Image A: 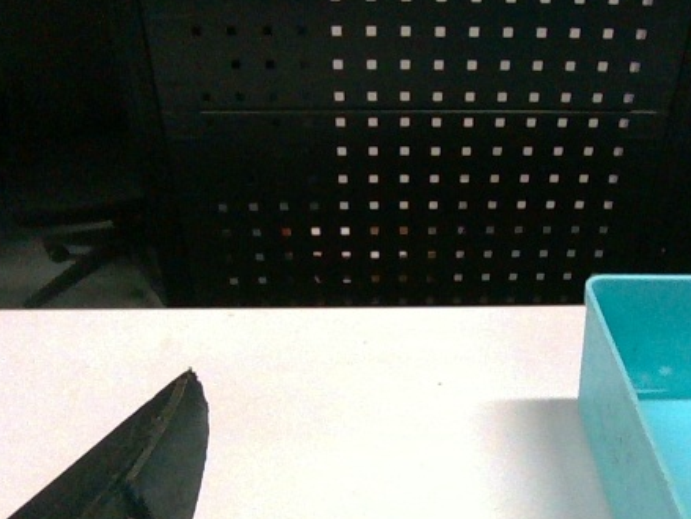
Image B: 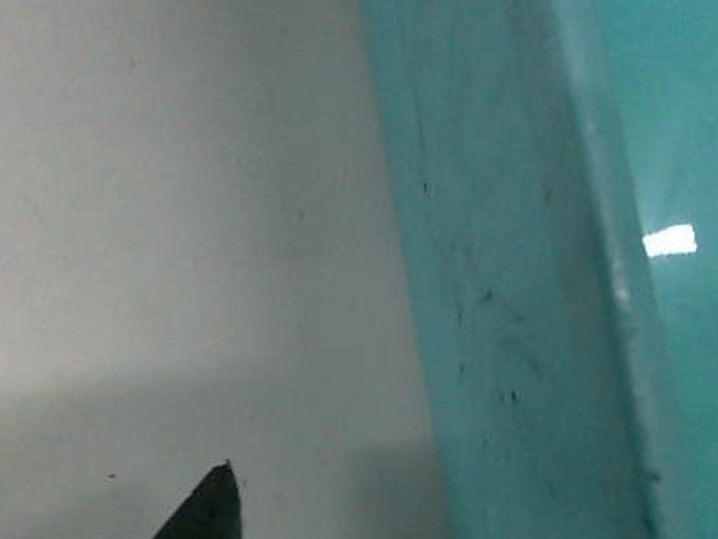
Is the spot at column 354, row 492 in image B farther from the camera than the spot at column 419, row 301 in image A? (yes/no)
No

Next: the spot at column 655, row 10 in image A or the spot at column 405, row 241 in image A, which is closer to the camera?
The spot at column 655, row 10 in image A

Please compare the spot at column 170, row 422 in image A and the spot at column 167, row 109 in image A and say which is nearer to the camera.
The spot at column 170, row 422 in image A

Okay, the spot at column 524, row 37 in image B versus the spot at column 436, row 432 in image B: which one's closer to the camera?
The spot at column 524, row 37 in image B

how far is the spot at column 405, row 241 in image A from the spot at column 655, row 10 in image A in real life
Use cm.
39.4 cm

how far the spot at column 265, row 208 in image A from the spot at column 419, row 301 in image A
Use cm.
23.5 cm

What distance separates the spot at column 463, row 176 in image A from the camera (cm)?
77.3 cm

